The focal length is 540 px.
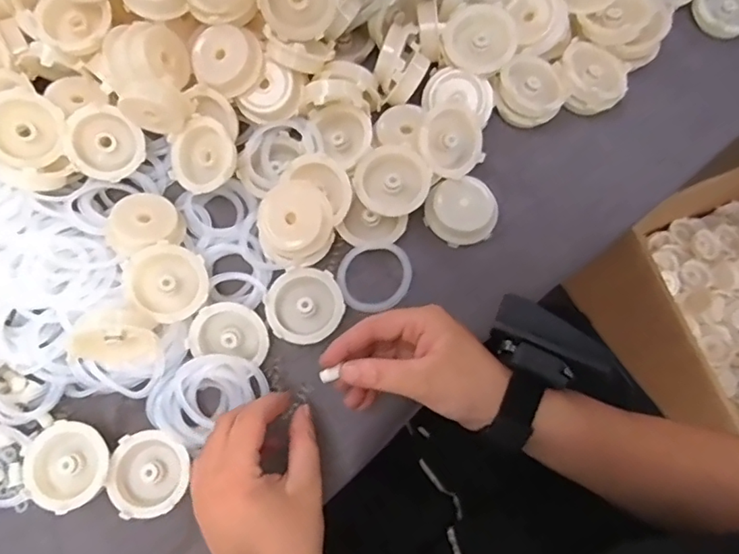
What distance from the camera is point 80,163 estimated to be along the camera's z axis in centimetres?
40.3

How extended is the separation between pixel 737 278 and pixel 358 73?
0.84m

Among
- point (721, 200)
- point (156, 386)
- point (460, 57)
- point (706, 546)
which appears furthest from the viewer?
point (721, 200)

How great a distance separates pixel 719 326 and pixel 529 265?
0.69 meters

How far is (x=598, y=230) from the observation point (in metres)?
0.42

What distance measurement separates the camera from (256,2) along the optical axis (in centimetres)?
38.5

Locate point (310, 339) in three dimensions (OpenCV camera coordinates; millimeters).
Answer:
(-41, 43, 376)

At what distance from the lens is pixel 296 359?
38.6 centimetres

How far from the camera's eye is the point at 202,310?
1.221 ft

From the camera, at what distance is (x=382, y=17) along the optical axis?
1.358 feet

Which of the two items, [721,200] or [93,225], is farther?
[721,200]

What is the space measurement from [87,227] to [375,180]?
211mm

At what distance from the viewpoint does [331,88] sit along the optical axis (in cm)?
40.1

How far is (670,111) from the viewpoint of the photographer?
443 millimetres

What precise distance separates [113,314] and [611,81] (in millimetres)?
400

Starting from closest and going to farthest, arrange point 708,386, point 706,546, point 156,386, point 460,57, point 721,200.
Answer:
point 706,546, point 156,386, point 460,57, point 708,386, point 721,200

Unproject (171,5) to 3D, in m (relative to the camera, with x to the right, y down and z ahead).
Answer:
(-0.146, -0.201, 0.400)

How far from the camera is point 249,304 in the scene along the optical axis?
15.17 inches

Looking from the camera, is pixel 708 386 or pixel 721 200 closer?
pixel 708 386

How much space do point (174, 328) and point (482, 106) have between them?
0.28m

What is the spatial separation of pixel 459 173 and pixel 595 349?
160 millimetres

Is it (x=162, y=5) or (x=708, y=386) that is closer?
(x=162, y=5)

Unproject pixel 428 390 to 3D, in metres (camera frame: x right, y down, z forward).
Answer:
(0.034, 0.066, 0.315)
